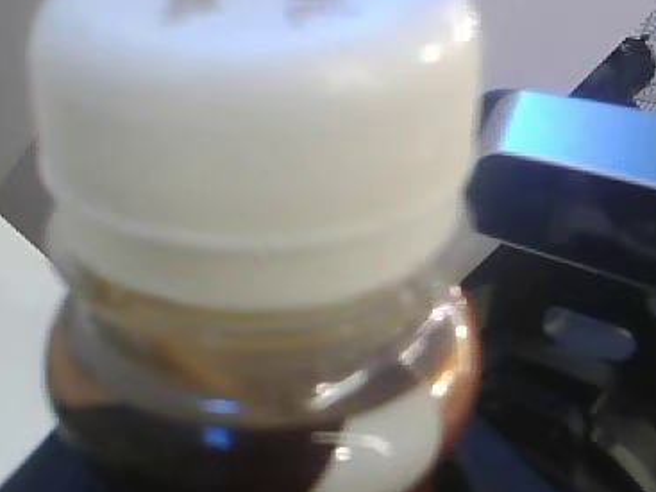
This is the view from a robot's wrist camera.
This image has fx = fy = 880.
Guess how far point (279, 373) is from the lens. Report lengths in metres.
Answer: 0.077 metres
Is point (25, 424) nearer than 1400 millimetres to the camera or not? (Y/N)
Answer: Y
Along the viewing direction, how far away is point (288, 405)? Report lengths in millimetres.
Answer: 76 millimetres
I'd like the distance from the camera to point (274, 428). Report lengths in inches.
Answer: 3.0 inches
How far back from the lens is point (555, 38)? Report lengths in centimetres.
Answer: 130.3 centimetres
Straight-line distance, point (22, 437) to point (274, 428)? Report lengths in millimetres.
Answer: 531 millimetres
